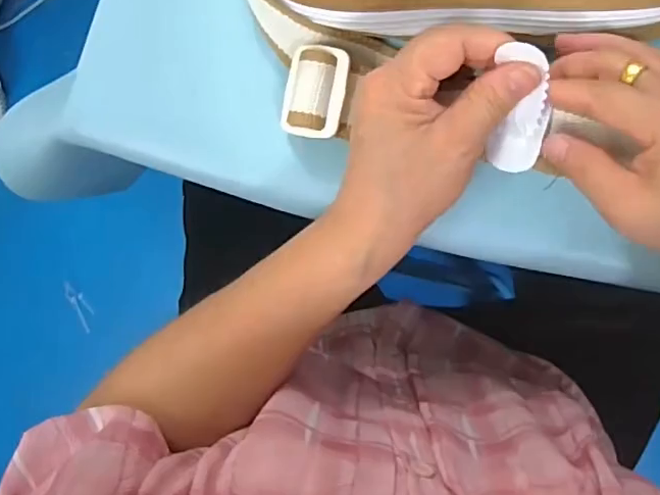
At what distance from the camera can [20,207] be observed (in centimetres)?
109.9

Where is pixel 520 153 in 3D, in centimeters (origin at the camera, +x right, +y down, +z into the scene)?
(9.0, -4.3, 28.5)

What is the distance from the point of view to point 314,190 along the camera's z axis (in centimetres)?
32.9

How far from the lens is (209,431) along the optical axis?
30.8 cm

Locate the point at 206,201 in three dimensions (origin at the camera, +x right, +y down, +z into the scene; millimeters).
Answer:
(-126, -43, 630)

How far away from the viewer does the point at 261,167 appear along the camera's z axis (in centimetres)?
33.3

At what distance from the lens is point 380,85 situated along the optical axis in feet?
0.84

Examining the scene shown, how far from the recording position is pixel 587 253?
0.32 metres

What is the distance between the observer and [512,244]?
0.33 metres

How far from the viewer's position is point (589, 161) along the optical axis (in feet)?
0.84

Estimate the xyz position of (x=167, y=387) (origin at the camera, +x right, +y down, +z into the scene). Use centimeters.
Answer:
(-8.2, 7.3, 30.5)

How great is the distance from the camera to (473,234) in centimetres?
32.9
